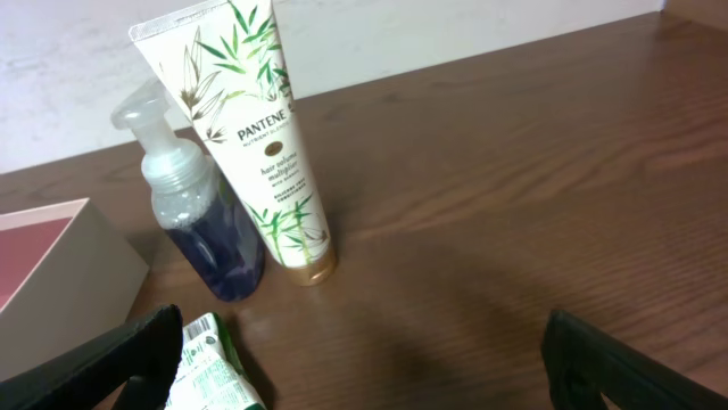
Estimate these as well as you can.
end effector tip to the tube at (211, 49) distance - 17cm
fingertips → the bottle at (200, 214) - 20cm
